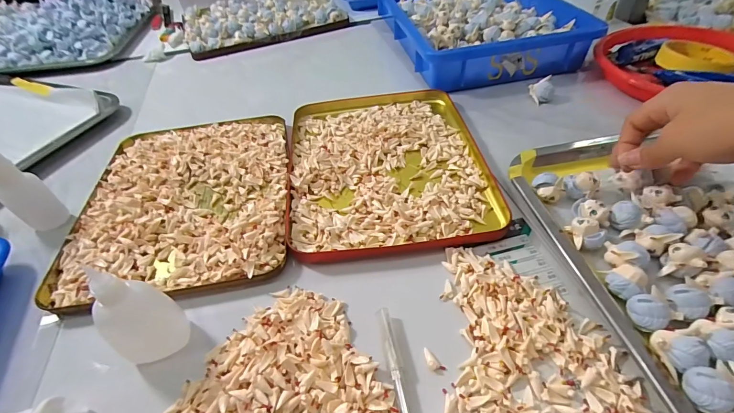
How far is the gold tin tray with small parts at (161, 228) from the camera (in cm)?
36.5
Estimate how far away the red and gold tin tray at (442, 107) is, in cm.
39.4
